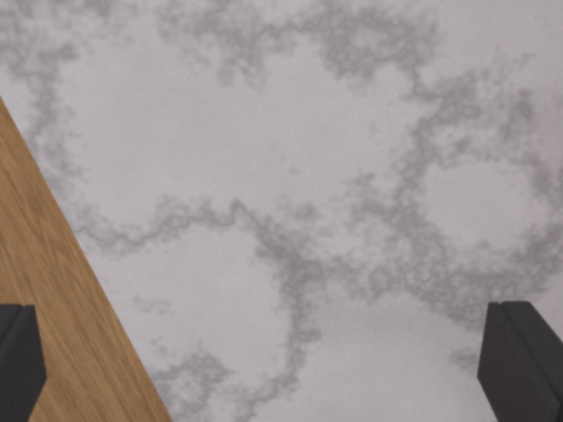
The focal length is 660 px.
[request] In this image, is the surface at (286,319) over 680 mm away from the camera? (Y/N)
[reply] N
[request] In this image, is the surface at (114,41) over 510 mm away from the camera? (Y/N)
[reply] N
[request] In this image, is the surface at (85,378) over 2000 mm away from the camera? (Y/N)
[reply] N
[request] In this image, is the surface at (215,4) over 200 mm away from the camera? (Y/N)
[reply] Y
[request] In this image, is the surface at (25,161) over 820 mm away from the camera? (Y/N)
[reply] Y
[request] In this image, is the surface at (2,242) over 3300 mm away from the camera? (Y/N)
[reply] N
